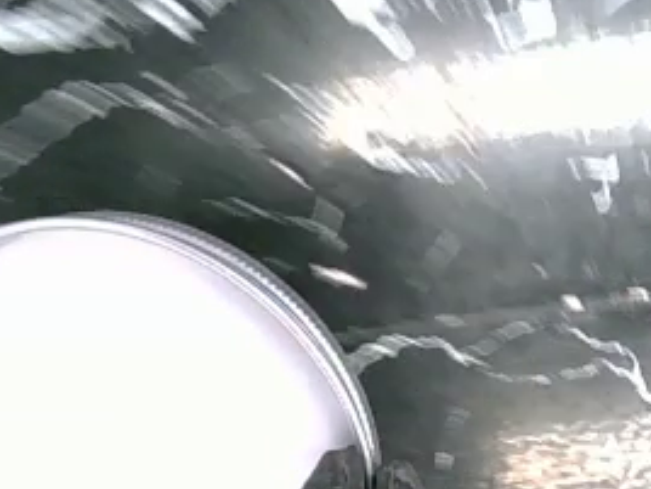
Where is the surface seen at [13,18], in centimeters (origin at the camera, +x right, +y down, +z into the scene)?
(-6.9, -4.9, 22.2)

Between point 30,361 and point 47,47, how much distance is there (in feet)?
0.323

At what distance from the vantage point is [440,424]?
0.734 feet

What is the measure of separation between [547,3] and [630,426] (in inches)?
3.96

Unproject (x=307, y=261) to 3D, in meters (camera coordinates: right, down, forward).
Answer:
(-0.004, 0.004, 0.223)

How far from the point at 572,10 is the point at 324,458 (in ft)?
0.410

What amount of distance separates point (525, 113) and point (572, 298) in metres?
0.044

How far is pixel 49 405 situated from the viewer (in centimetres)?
14.8

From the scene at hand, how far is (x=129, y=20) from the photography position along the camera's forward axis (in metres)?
0.221

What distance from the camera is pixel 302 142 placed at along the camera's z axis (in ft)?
0.725

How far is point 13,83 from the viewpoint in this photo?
0.730 feet

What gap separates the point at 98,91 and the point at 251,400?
107 millimetres

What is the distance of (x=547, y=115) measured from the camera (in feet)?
0.718

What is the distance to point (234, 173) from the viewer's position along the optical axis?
0.222 metres

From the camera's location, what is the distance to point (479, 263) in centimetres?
22.1

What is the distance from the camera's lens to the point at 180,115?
22.2 cm

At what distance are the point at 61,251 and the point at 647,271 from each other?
0.457ft

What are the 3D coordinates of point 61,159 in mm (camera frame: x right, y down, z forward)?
(-60, -19, 223)
